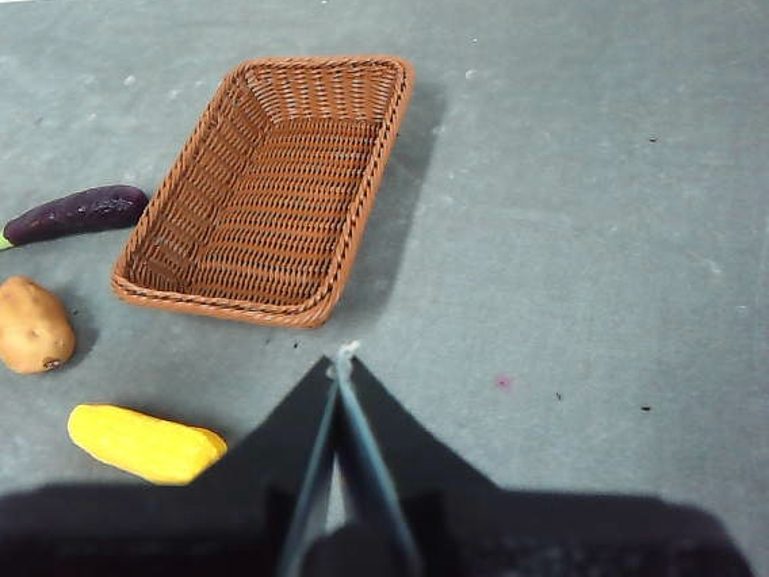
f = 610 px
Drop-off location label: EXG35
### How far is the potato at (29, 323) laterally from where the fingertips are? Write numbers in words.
twenty-five centimetres left

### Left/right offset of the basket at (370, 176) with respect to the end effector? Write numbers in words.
two centimetres right

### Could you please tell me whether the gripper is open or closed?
It appears closed.

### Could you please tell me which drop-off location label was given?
EXG35

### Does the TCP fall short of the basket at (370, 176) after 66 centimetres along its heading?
no

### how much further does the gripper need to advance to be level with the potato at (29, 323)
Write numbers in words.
thirty-two centimetres

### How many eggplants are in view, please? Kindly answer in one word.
One

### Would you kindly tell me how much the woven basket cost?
I'm sorry, but I can't tell the basket's price from a photo.

